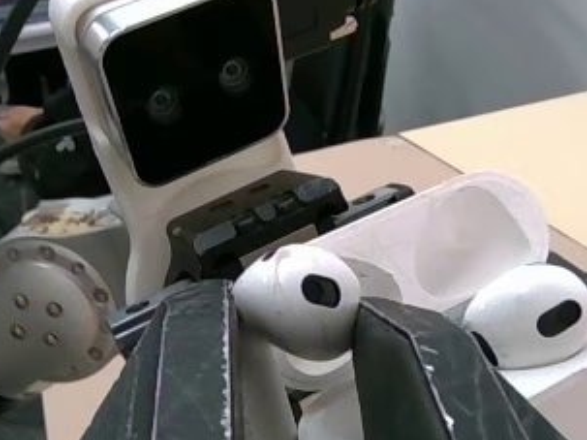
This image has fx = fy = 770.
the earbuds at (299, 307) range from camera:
95 mm
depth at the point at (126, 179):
177 mm
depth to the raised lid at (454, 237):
122 mm
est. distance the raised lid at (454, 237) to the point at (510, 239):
9 mm
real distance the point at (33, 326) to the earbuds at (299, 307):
180 mm
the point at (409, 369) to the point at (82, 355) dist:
201 mm
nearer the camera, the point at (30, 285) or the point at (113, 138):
the point at (113, 138)
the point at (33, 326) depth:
251 mm
